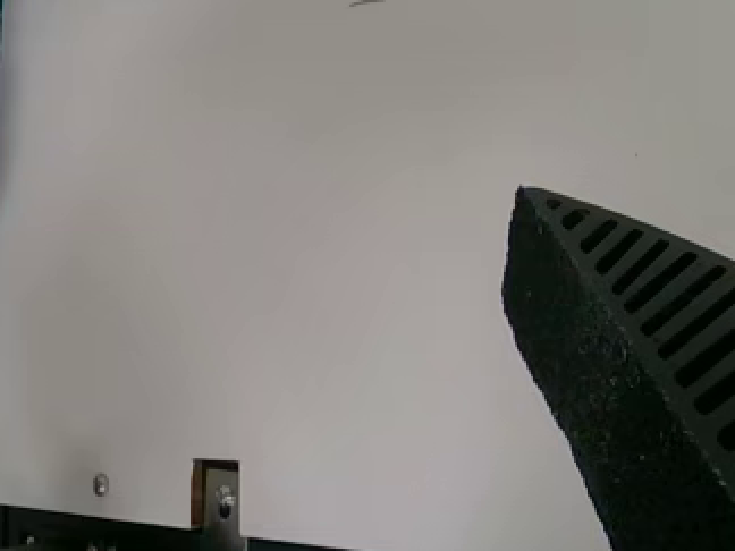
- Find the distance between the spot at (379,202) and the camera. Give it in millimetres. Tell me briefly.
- Roughly 460 mm.
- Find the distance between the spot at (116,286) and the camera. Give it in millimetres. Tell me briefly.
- Roughly 581 mm.
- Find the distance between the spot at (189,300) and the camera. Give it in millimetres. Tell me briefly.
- Roughly 537 mm.
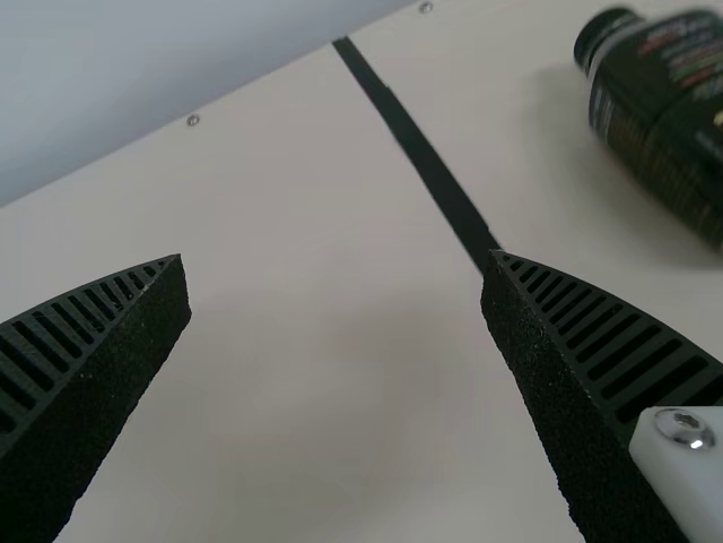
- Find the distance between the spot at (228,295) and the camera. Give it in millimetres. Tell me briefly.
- Roughly 305 mm.
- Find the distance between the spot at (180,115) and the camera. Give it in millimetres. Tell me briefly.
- Roughly 499 mm.
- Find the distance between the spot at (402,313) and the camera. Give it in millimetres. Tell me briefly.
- Roughly 256 mm.
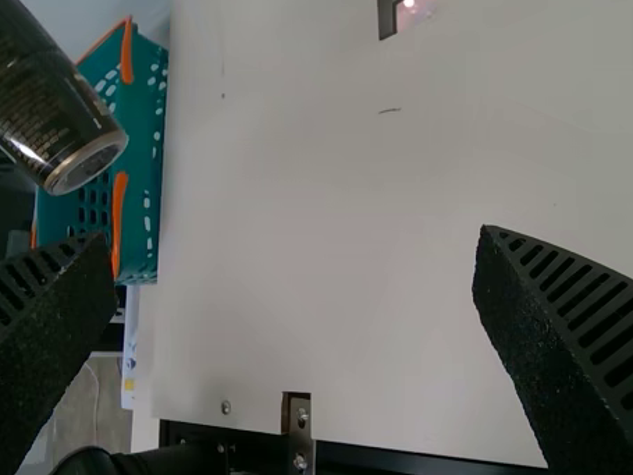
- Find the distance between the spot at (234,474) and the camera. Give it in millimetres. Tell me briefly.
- Roughly 568 mm.
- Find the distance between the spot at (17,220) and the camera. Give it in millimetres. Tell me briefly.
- Roughly 1309 mm.
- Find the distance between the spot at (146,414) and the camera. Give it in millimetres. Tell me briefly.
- Roughly 790 mm.
